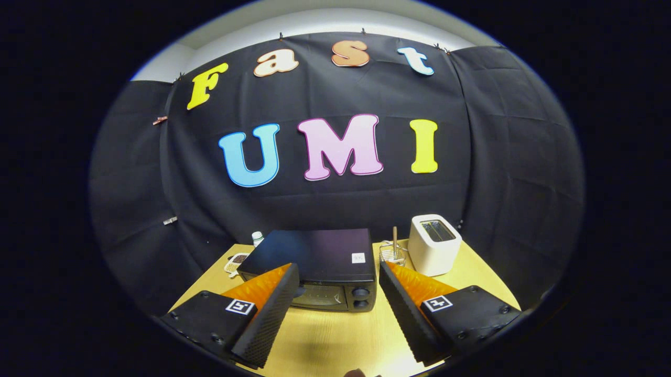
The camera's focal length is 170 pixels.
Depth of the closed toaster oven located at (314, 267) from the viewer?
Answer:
0.348 m
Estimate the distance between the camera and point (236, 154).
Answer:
0.747 m
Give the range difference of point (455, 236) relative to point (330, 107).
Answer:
-0.288 m
